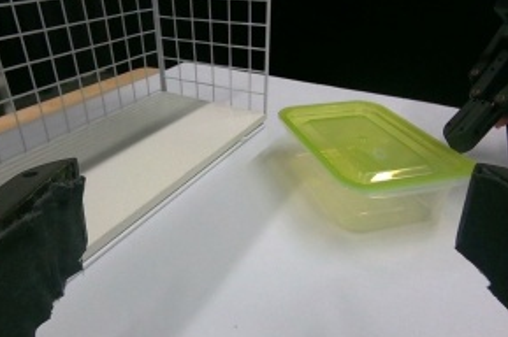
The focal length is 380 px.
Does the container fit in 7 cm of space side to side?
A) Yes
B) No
B)
